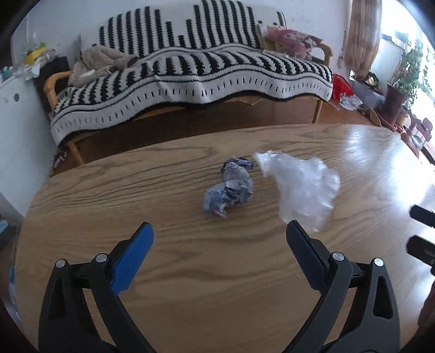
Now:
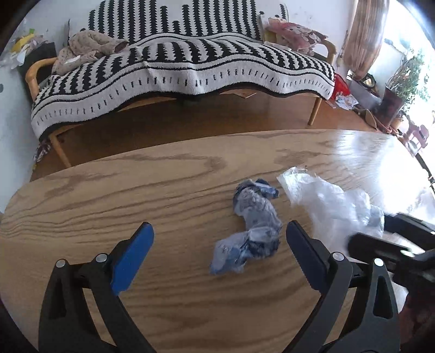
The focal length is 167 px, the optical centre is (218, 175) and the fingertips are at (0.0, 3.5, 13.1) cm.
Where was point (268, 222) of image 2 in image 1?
[242, 178]
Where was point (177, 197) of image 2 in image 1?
[180, 173]
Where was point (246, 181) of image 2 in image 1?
[230, 158]
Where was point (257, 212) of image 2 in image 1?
[235, 174]
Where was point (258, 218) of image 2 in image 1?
[235, 178]
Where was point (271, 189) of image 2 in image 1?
[248, 162]
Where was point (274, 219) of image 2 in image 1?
[246, 177]
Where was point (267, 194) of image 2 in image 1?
[245, 165]
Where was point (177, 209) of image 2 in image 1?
[181, 181]
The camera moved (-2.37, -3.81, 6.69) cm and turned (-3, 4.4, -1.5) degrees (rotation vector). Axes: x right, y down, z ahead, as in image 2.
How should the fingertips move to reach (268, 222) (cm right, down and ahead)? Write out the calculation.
Same point in image 1: (242, 178)
Lens distortion: small
With the camera's turn undone = (242, 178) rotated by (3, -4.4, 1.5) degrees = (229, 170)
Disparity in y = 170 − 222 = -52 px
Pixels from centre = 170 − 175 = -5 px
Depth = (focal length × move down − pixels from centre × move ahead) / disparity = (167 × (-3.81) − (-5) × 6.69) / (-52) = (-636.27 − (-33.45)) / (-52) = -602.82 / (-52) = 11.6 cm
Right of the camera ≈ 3.7 cm
Down from the camera ≈ 3.5 cm
From the fingertips = (right, down, depth) − fingertips = (3.7, 3.5, 11.6) − (0.0, 3.5, 13.1) = (3.7, 0.0, -1.5) cm
Between the fingers? maybe
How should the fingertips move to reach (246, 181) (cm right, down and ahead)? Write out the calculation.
Same point in image 1: (230, 158)
Lens distortion: small
With the camera's turn undone = (230, 158) rotated by (3, -4.4, 1.5) degrees = (218, 149)
Disparity in y = 149 − 181 = -32 px
Pixels from centre = 149 − 175 = -26 px
Depth = (focal length × move down − pixels from centre × move ahead) / disparity = (167 × (-3.81) − (-26) × 6.69) / (-32) = (-636.27 − (-173.94)) / (-32) = -462.33 / (-32) = 14.4 cm
Right of the camera = (x − centre x) × depth / focal length = (246 − 218) × 14.4 / 167 = 2.4 cm
Down from the camera = (y − centre y) × depth / focal length = (181 − 175) × 14.4 / 167 = 0.5 cm
From the fingertips = (right, down, depth) − fingertips = (2.4, 0.5, 14.4) − (0.0, 3.5, 13.1) = (2.4, -3.0, 1.3) cm
Between the fingers? no
